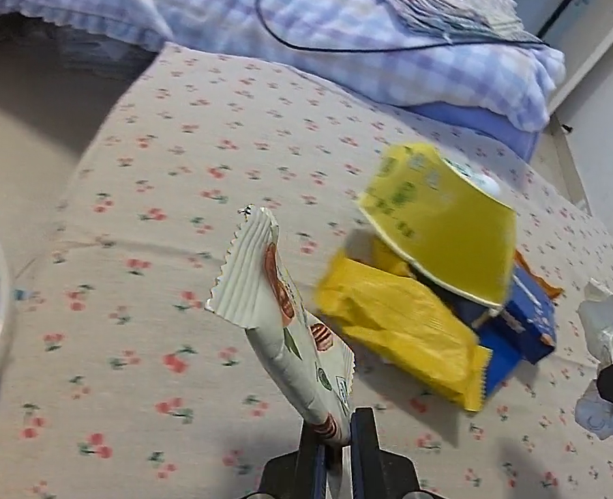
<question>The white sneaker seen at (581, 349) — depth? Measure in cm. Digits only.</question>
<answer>White sneaker not found.</answer>
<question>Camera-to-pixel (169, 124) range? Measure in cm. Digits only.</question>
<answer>36.0</answer>
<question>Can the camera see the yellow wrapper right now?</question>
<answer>Yes.</answer>
